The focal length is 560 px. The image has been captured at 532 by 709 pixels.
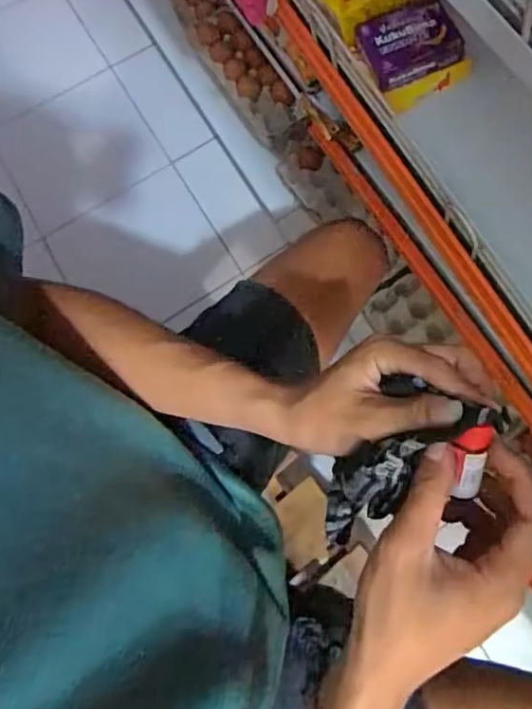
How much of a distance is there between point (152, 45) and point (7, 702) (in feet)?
4.365

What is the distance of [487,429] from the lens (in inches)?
12.41

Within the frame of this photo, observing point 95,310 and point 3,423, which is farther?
point 95,310

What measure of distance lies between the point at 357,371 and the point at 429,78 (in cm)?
29.8

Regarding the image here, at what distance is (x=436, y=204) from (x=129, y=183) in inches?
35.09

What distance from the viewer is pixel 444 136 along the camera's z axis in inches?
20.36

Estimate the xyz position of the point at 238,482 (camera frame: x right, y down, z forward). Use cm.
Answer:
(-1.6, 10.5, 55.8)

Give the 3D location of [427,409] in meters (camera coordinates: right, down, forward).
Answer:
(0.096, 0.028, 0.327)

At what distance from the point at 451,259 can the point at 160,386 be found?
272 mm

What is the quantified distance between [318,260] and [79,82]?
1.020 m

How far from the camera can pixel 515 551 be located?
0.976 ft

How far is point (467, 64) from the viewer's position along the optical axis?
461 millimetres

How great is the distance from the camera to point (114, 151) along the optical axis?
1268 mm

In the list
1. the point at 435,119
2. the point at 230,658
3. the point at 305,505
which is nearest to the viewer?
the point at 230,658

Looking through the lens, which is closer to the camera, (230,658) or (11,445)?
(11,445)

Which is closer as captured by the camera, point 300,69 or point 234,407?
point 234,407

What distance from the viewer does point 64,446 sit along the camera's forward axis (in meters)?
0.334

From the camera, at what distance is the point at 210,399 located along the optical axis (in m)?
0.424

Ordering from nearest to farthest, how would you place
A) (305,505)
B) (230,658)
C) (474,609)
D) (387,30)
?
(474,609) < (230,658) < (387,30) < (305,505)

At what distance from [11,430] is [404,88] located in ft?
1.321

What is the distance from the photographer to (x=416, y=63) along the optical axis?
0.451m

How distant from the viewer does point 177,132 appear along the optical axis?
1.241 meters

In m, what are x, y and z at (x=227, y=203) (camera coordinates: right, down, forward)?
(-0.073, -0.333, 1.188)
